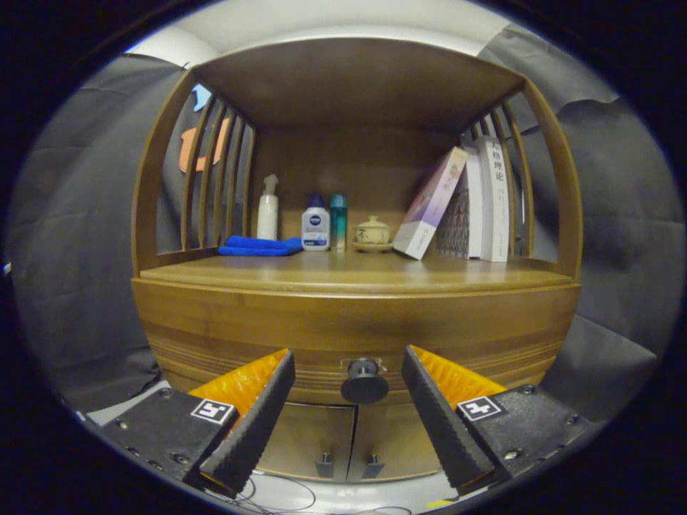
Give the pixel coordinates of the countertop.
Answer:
(342, 272)

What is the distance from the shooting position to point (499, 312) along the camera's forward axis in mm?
176

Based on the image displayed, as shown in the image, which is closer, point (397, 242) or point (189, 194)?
point (189, 194)

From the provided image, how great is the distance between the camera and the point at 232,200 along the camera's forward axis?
0.428 m

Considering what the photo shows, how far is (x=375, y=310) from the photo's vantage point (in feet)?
0.585

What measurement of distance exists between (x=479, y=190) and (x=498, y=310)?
27.6 cm

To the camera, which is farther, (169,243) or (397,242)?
(169,243)

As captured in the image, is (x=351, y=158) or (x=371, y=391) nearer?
(x=371, y=391)

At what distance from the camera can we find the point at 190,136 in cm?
76.4

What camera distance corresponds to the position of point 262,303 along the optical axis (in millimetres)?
179

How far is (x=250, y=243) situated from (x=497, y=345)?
1.337 ft

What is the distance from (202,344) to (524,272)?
1.260ft

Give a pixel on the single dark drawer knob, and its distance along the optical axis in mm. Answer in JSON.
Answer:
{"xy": [364, 380], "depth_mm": 146}

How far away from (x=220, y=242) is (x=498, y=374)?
505 millimetres

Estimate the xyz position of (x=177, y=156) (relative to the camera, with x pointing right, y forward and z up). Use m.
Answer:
(-0.798, 0.768, 0.559)

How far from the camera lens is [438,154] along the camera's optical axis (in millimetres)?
491

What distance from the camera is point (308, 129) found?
487 mm

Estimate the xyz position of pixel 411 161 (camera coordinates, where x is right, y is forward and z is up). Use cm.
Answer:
(16.3, 49.7, 26.9)

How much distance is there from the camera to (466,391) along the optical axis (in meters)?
0.079
